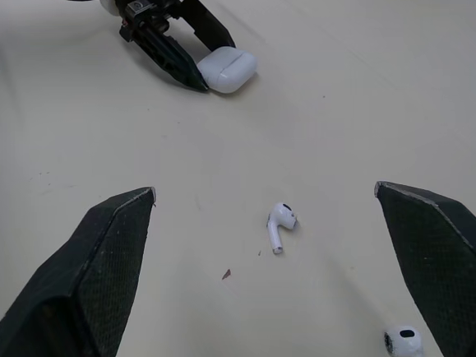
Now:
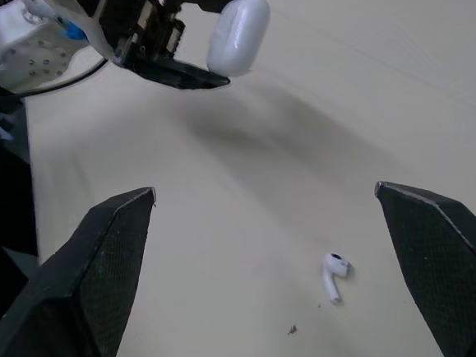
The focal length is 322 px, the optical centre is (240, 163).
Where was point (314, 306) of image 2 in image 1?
[254, 253]
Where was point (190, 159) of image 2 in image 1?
[134, 84]
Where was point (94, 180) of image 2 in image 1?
[1, 79]
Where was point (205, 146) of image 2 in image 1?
[155, 76]
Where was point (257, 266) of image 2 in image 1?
[197, 205]
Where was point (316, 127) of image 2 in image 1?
[279, 88]
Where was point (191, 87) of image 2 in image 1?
moved
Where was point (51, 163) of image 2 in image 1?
out of view
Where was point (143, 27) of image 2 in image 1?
moved
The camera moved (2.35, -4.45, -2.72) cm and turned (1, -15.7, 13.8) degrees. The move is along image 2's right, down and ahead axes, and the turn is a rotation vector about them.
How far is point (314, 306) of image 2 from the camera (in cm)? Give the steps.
Match in image 1: (254, 253)
Lens distortion: small
Corrected for the turn = (254, 253) rotated by (-1, 15.7, -13.8) degrees = (369, 247)
Disparity in y = 247 - 306 = -59 px
Pixels from centre = 247 - 163 = 84 px
Depth = (focal length * move down - pixels from centre * move ahead) / disparity = (322 * (-4.45) - 84 * (-2.72)) / (-59) = (-1432.9 - (-228.48)) / (-59) = -1204.42 / (-59) = 20.4 cm
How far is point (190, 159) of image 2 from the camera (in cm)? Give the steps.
Match in image 1: (134, 84)
Lens distortion: small
Corrected for the turn = (134, 84) rotated by (-1, 15.7, -13.8) degrees = (211, 110)
Disparity in y = 110 - 159 = -49 px
Pixels from centre = 110 - 163 = -53 px
Depth = (focal length * move down - pixels from centre * move ahead) / disparity = (322 * (-4.45) - (-53) * (-2.72)) / (-49) = (-1432.9 - 144.16) / (-49) = -1577.06 / (-49) = 32.2 cm
